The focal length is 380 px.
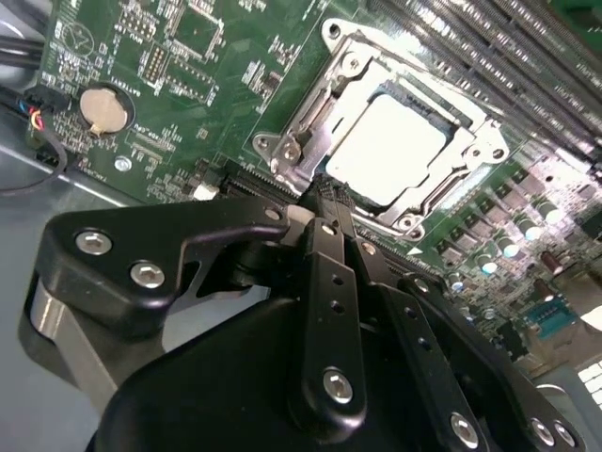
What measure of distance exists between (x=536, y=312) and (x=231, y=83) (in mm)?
222

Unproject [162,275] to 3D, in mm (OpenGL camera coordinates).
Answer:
(-26, -10, -71)

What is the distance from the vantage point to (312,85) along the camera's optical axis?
0.512ft

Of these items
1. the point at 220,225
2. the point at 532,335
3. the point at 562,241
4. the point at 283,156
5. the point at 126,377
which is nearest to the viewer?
the point at 126,377

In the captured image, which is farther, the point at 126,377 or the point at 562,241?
the point at 562,241

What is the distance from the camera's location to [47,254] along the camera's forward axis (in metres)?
0.066

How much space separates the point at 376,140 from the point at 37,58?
15.4 centimetres

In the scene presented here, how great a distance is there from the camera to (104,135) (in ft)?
0.551

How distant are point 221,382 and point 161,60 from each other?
0.138 metres

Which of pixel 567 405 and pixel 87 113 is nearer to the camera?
pixel 87 113

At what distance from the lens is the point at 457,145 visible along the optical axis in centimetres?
16.4

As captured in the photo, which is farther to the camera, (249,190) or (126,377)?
(249,190)

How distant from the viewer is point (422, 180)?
0.175m

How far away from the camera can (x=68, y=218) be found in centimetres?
7.2

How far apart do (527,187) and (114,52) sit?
0.638 feet

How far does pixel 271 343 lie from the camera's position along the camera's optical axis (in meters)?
0.074

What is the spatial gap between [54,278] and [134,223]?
0.019 metres

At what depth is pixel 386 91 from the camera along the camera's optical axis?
15.3 cm

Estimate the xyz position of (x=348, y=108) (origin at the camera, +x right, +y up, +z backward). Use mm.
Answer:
(20, 48, -155)

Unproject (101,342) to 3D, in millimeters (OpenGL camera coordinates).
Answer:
(-35, -21, -66)

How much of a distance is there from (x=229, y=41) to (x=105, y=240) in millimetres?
108

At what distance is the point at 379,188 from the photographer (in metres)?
0.176

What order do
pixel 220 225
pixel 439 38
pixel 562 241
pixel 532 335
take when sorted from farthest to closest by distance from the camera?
pixel 532 335, pixel 562 241, pixel 439 38, pixel 220 225
